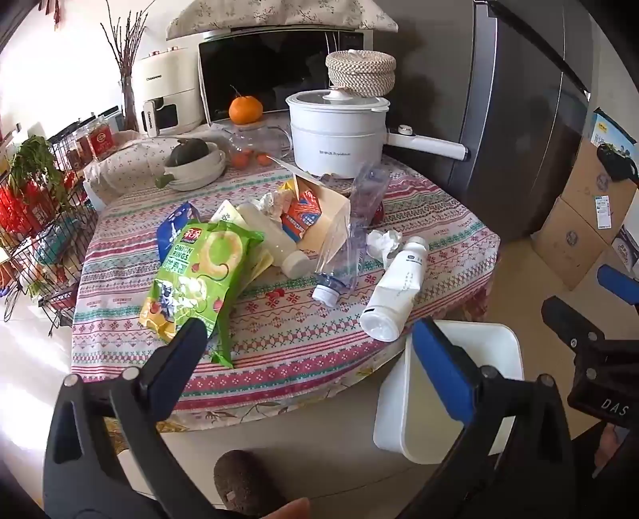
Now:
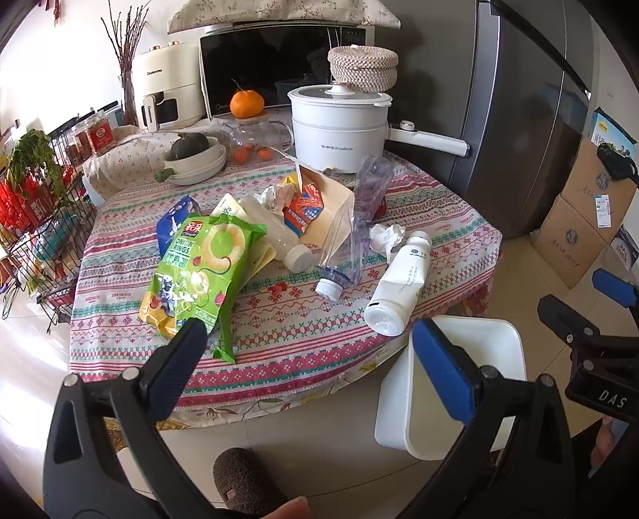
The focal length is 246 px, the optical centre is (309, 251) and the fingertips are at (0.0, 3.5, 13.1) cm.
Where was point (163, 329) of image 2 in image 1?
[163, 334]
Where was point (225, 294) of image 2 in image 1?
[222, 300]
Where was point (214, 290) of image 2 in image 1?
[212, 296]
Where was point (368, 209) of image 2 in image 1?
[365, 215]
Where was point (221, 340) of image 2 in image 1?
[219, 345]
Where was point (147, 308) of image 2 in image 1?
[147, 313]
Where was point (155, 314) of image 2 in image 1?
[155, 319]
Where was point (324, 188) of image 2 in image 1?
[321, 194]
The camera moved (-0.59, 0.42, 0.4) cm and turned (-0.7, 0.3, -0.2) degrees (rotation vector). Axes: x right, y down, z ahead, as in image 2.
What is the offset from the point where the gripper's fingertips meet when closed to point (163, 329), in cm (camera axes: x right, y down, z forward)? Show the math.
In image 1: (163, 334)
Lens distortion: too large to triangulate
Depth by eye ~ 26.4 cm
Right of the camera ~ -18.6 cm
Down from the camera ~ 10.0 cm
From the fingertips = (right, down, depth) - fingertips = (-18.6, 10.0, 26.4) - (0.0, 3.5, 13.1) = (-18.6, 6.5, 13.3) cm
Would closing now pinch that exact spot? no
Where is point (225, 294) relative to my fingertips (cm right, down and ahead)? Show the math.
In image 1: (222, 300)
Lens distortion: small
Without the rotation = (222, 300) rotated by (0.7, -0.3, 0.2) degrees = (221, 297)
Shift in x = 221 - 225 = -4 px, too small to triangulate
Depth by eye ~ 25.7 cm
Right of the camera ~ -9.3 cm
Down from the camera ~ 4.6 cm
From the fingertips = (right, down, depth) - fingertips = (-9.3, 4.6, 25.7) - (0.0, 3.5, 13.1) = (-9.3, 1.1, 12.6) cm
Would closing now pinch that exact spot? no
